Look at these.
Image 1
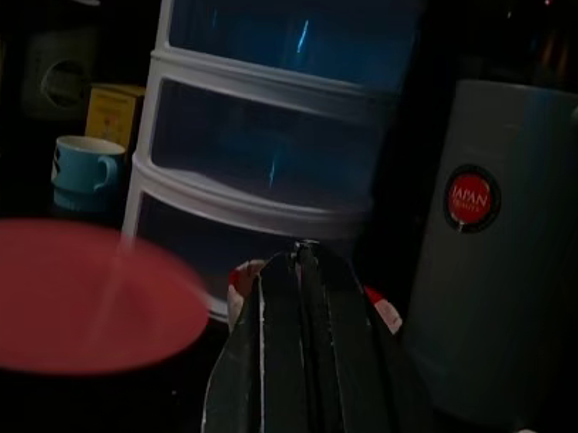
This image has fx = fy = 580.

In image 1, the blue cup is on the left.
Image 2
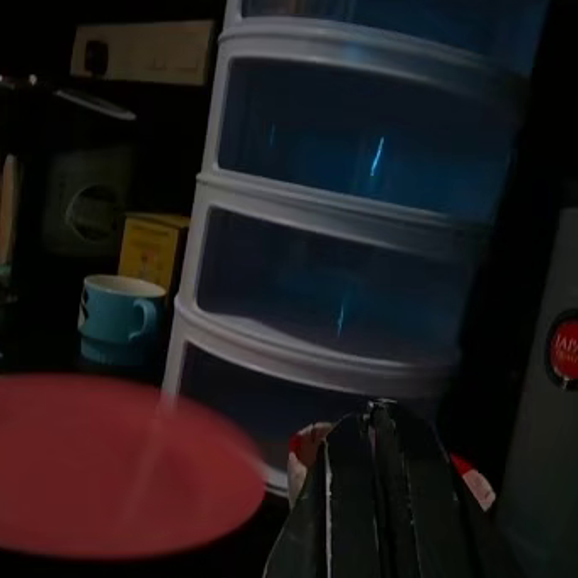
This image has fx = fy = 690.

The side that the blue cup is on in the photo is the left.
